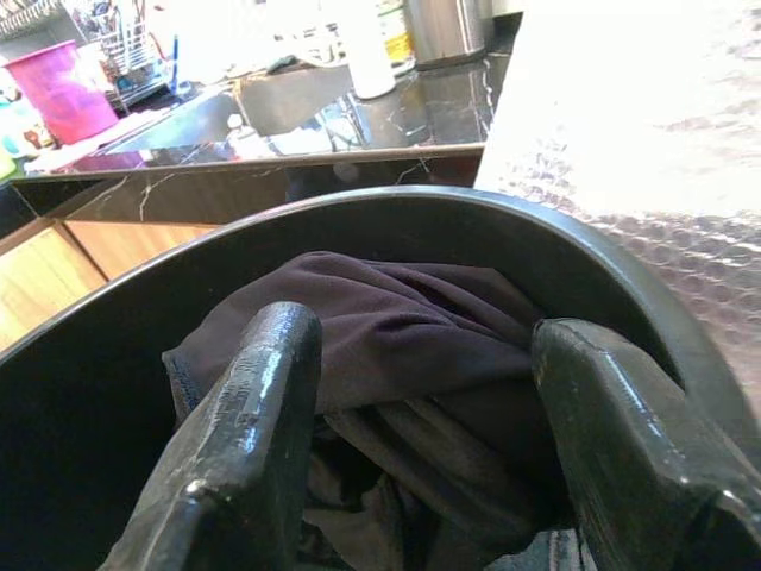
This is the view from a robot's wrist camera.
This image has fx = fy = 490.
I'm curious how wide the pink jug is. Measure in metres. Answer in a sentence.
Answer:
The pink jug is roughly 0.137m across.
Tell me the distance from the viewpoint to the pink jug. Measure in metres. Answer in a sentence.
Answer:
As far as I can tell, the pink jug is 1.110m from the camera.
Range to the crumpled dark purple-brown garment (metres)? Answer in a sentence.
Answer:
The camera sees the crumpled dark purple-brown garment at a depth of 0.154m.
